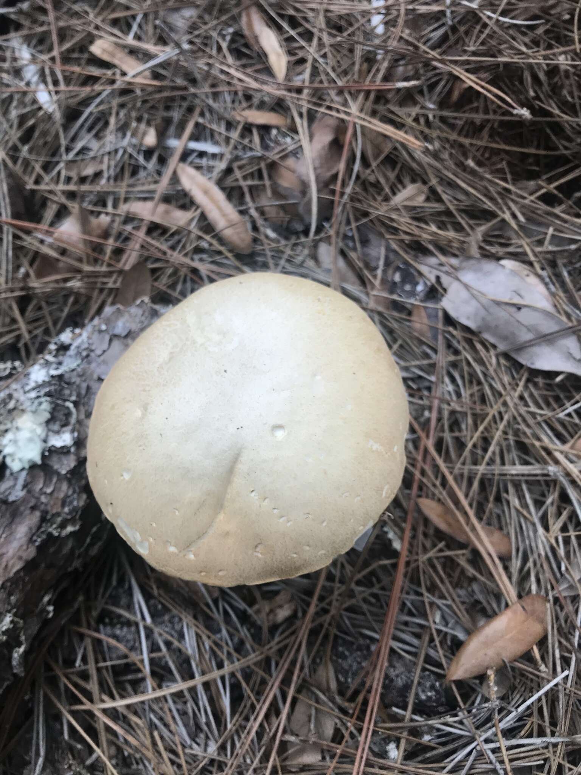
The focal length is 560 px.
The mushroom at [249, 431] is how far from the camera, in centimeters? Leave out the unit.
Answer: 19.8
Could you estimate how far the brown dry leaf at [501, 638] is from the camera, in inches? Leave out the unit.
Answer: 9.3
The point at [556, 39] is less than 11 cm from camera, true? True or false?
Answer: False.
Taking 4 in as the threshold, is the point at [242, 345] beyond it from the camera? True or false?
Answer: True.
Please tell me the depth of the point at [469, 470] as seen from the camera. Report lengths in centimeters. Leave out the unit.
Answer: 27.2
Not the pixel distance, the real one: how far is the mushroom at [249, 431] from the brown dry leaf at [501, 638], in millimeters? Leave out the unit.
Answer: 141
